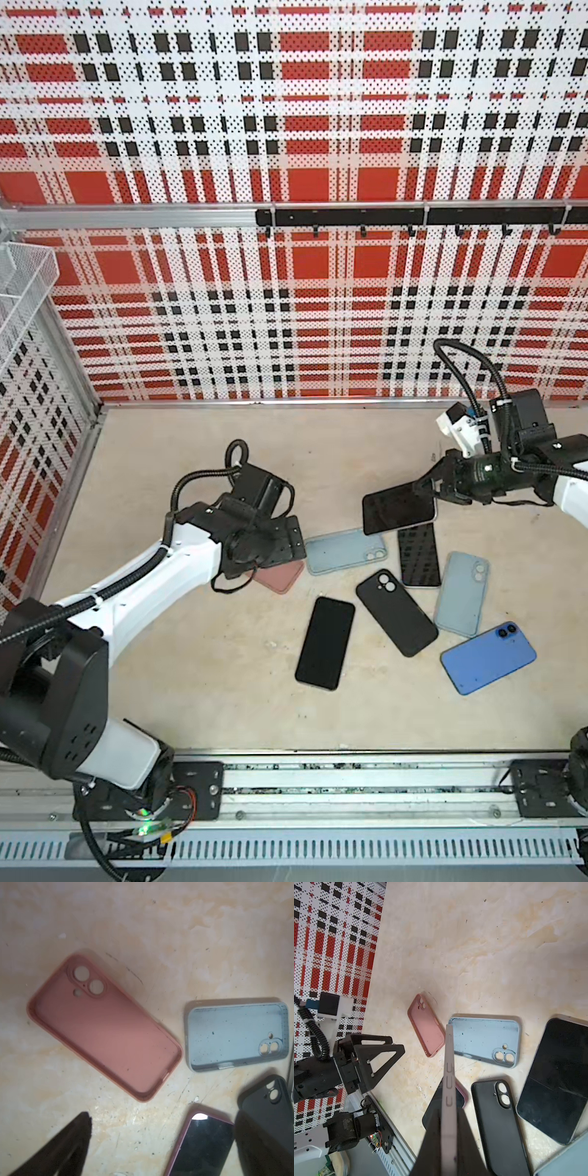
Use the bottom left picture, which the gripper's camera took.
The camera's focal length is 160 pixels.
What's the z-distance of the whole salmon-pink silicone phone case at (107,1034) from the camera?
Answer:
approx. 180mm
From where this photo was taken, how far away is pixel (212,1064)?
Answer:
approx. 203mm
Could you estimate how far pixel (91,1095) is from the camera?
Answer:
approx. 181mm
Need to know how much deeper pixel (228,995) is than pixel (35,1086).
Answer:
approx. 29mm
Pixel (289,935) — depth?
Answer:
approx. 211mm
Estimate depth: pixel (180,999).
Answer:
approx. 190mm
Find the distance between pixel (32,948) and the camera.
Answer:
approx. 163mm
